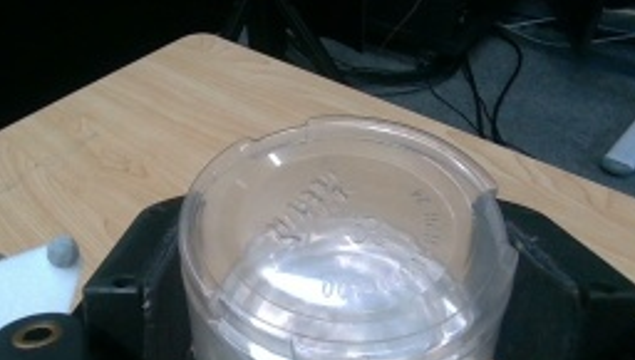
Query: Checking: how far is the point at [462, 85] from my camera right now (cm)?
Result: 167.4
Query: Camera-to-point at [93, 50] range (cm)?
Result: 116.3
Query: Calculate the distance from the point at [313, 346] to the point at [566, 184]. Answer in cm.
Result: 36.7
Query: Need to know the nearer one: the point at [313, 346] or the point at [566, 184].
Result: point at [313, 346]
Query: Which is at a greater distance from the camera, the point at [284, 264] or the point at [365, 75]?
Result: point at [365, 75]
